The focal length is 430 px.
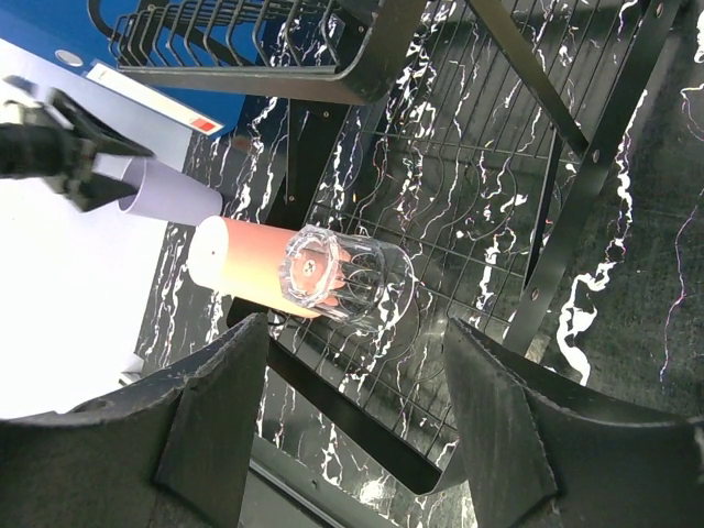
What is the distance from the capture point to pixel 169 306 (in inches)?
28.08

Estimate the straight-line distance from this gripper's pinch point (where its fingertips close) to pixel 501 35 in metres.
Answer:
0.134

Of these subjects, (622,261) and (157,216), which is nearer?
(622,261)

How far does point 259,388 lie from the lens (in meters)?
0.138

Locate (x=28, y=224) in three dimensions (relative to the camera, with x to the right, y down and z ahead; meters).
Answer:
(-0.501, -0.067, 0.650)

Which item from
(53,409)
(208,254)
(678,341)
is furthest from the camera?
(53,409)

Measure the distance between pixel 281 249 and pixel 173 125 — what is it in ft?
1.786

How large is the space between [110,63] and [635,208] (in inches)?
24.24

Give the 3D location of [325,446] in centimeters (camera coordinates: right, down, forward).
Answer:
(-3.2, 17.9, 43.4)

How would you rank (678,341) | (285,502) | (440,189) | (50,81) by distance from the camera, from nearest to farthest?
(678,341) < (440,189) < (285,502) < (50,81)

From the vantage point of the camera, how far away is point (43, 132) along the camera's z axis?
46.0 centimetres

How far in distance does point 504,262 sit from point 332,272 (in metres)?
0.141

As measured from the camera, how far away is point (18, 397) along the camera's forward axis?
66.9cm

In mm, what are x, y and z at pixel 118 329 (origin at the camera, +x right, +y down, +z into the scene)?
(-423, 108, 759)

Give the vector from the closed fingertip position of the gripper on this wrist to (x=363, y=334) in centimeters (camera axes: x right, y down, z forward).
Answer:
(0.9, 4.7, 28.1)

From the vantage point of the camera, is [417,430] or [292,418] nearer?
[417,430]

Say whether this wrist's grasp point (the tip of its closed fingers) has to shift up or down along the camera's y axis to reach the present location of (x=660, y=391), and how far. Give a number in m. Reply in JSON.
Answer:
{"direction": "down", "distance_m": 0.057}

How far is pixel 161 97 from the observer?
2.020ft

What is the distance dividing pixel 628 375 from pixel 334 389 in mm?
237

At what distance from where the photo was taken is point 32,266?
0.660m

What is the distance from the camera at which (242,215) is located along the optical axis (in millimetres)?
623

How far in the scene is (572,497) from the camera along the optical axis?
0.200 ft

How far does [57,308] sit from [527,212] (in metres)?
0.719

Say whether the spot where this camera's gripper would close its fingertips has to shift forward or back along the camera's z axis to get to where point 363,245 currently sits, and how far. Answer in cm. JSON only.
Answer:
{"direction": "forward", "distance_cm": 19.6}

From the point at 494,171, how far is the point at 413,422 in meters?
0.230

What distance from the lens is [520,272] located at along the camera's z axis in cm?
33.8

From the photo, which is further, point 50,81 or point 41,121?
point 50,81
